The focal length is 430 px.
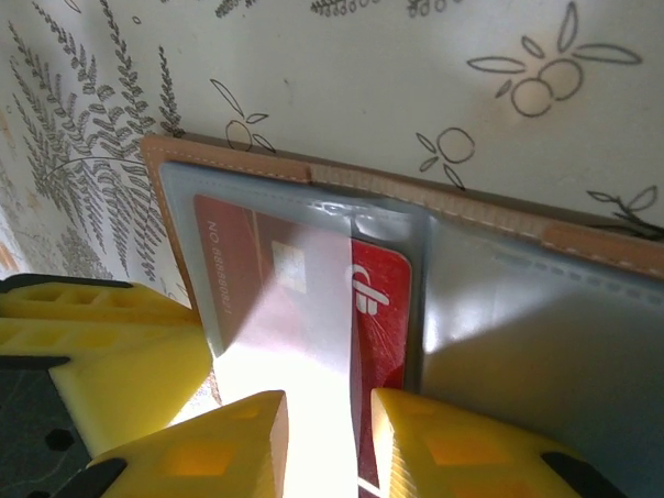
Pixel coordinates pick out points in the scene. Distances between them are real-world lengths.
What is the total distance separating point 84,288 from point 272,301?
7.9 centimetres

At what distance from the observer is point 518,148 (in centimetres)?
6.0

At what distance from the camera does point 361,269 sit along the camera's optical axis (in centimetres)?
8.0

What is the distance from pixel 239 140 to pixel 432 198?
0.050 meters

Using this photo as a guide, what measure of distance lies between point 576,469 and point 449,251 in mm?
35

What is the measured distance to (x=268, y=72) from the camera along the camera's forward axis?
84mm

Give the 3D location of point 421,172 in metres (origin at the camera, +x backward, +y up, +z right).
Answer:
(-0.072, 0.013, 0.015)

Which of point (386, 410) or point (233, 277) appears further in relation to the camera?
point (233, 277)

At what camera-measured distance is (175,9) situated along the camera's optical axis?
9.3cm

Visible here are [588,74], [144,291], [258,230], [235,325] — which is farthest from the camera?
[144,291]

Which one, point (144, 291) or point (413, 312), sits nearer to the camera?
point (413, 312)

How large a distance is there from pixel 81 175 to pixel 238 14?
0.120m

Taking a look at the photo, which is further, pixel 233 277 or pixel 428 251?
pixel 233 277

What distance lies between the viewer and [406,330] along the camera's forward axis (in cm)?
8.0

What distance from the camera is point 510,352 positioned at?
69mm

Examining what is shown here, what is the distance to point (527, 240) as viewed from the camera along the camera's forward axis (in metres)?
0.062

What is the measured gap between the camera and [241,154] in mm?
94

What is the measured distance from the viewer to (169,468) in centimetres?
6.3

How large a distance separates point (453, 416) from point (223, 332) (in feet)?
0.233

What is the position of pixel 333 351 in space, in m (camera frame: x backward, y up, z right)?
(-0.096, -0.023, 0.000)

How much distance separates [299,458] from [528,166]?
0.355 ft

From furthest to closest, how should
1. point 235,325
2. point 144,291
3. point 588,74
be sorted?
point 144,291, point 235,325, point 588,74

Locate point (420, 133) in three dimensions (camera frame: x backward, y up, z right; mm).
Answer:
(-69, 19, 14)
